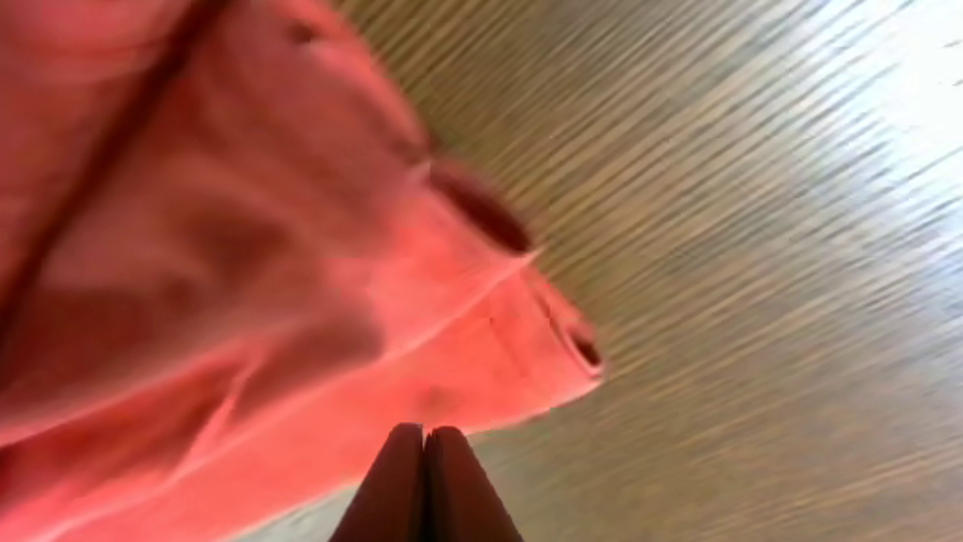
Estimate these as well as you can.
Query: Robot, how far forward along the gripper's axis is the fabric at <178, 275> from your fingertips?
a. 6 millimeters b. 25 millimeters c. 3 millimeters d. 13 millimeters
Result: b. 25 millimeters
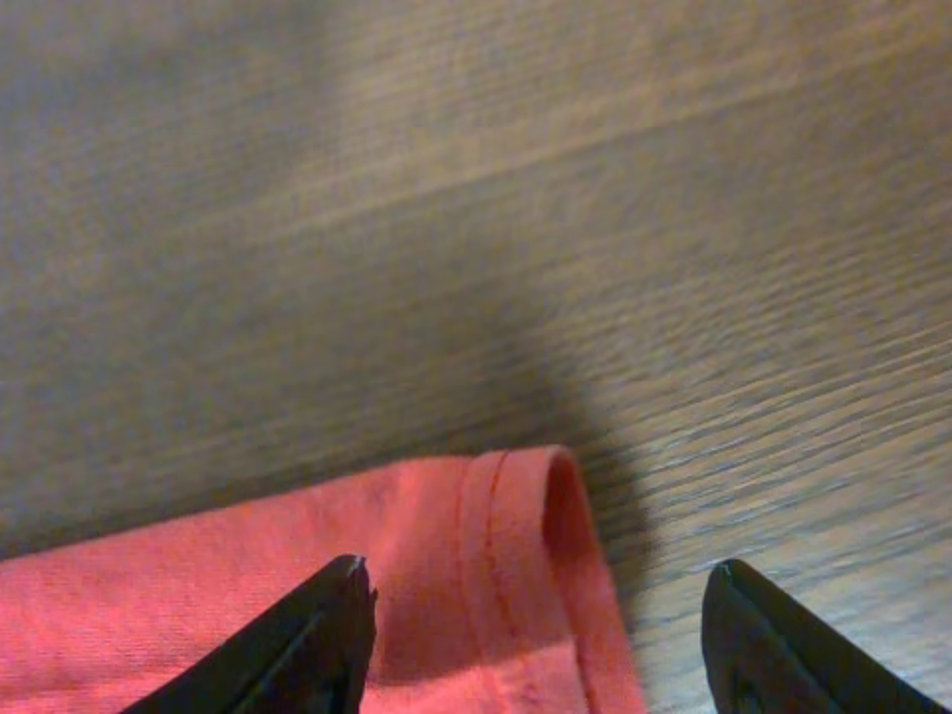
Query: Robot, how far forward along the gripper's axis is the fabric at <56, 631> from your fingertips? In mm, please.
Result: 6 millimeters
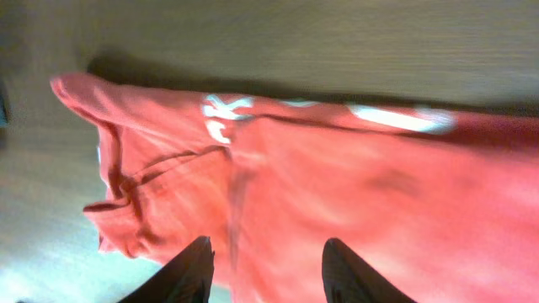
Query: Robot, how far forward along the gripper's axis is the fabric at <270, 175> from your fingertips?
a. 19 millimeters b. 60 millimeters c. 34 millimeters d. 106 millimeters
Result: d. 106 millimeters
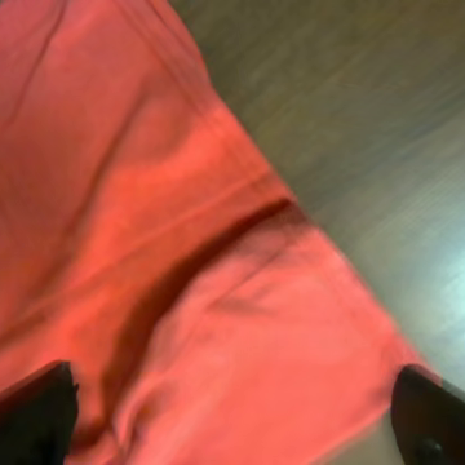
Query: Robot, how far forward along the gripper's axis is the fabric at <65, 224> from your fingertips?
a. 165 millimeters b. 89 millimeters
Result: a. 165 millimeters
